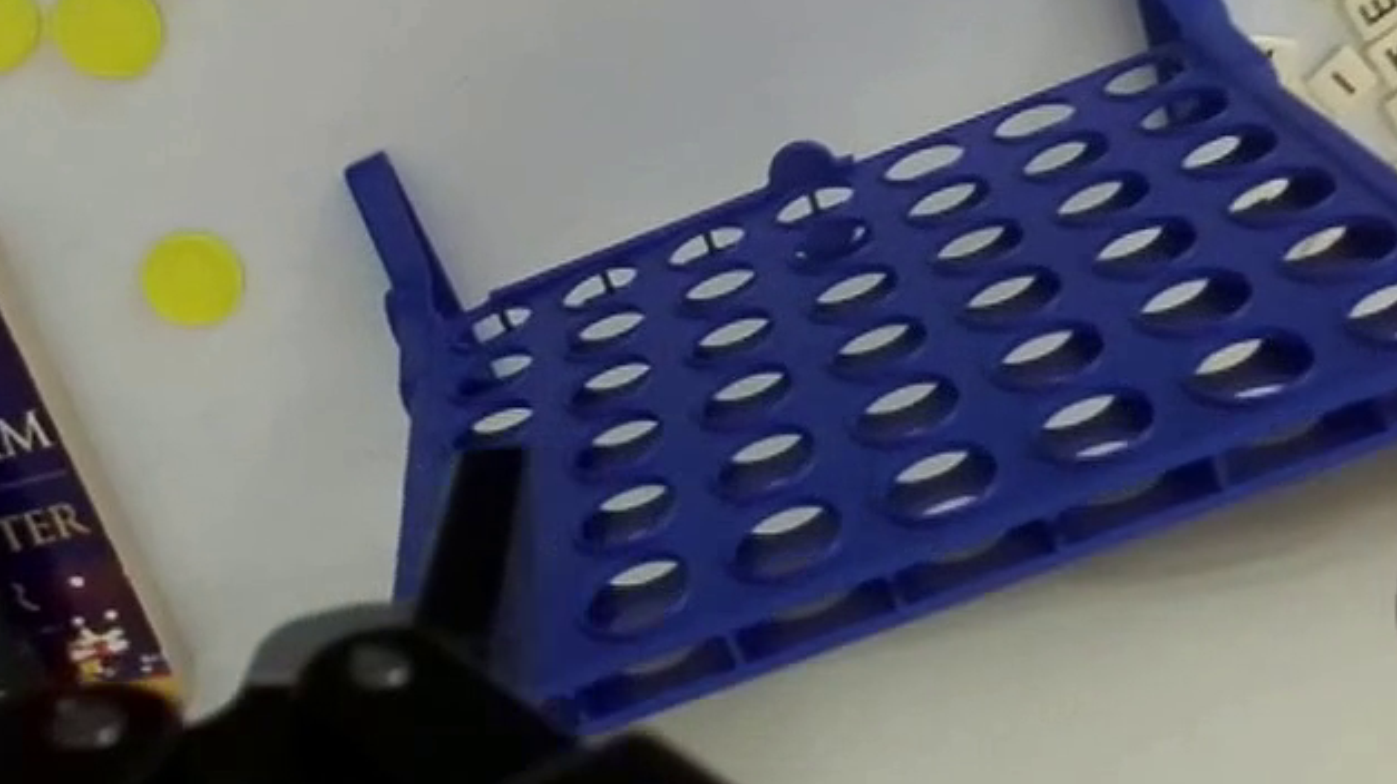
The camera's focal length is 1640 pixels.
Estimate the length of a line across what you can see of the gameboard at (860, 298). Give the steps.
Physical span: about 25.6 cm
Opposite edges: (408, 464), (1333, 126)
Span in the image = sqrt((1333 - 408)^2 + (464 - 126)^2) = 985 px
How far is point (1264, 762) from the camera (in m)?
0.561
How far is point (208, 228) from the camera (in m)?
0.546
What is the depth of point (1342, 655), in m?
0.589
